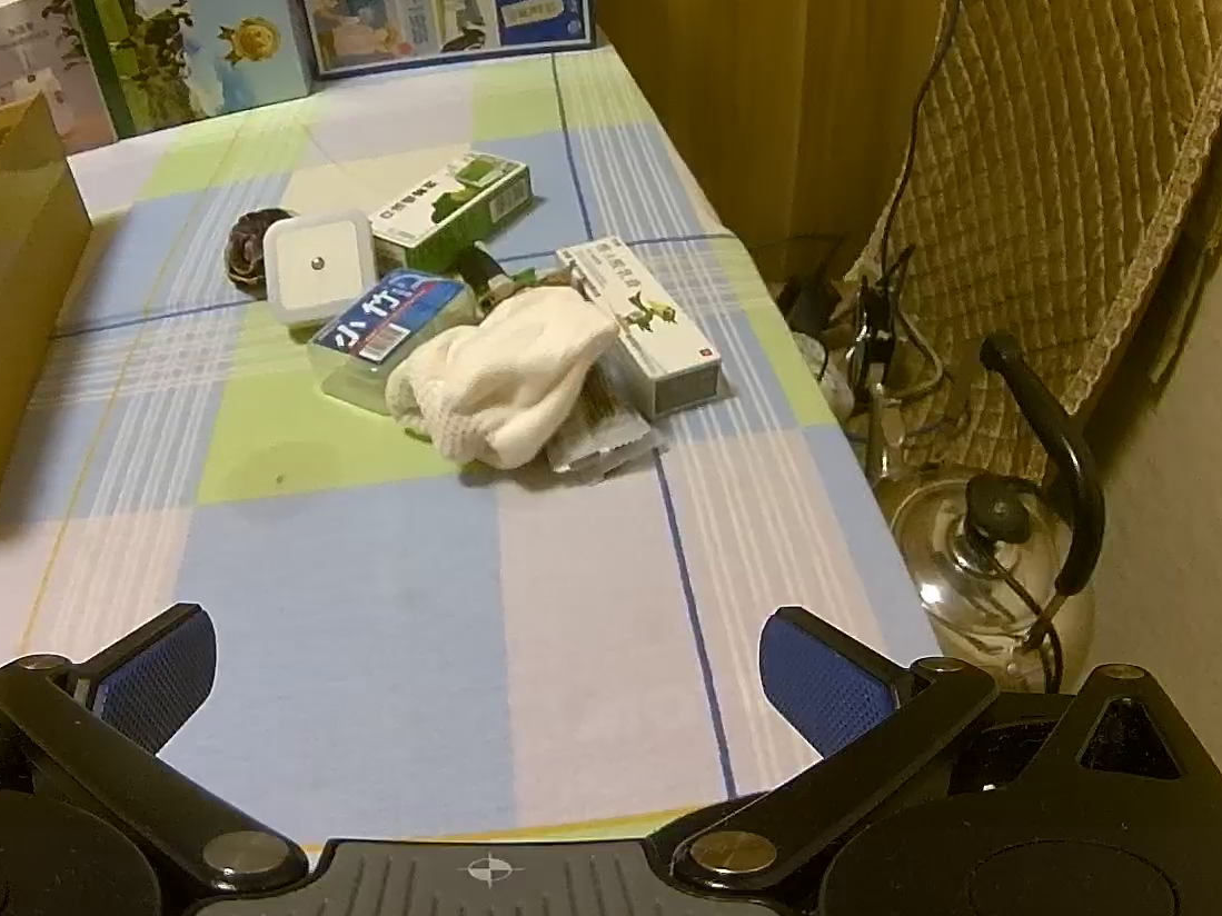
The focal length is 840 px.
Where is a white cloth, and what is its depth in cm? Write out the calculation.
Position in the image: (507, 384)
Edges: (434, 446), (579, 293)
Apparent size = sqrt((579 - 434)^2 + (446 - 293)^2) = 211 px
True size ≈ 9.3 cm
Distance = focal length * true size / apparent size = 840 * 9.3 / 211 = 37.0 cm
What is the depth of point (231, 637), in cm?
33.3
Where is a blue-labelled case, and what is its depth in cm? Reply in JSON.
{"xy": [384, 335], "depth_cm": 42.3}
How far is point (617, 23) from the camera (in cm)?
84.1
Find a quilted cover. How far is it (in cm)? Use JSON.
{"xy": [1079, 145], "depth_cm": 59.1}
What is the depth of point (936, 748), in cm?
6.8
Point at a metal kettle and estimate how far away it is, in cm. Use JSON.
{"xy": [990, 567], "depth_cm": 44.9}
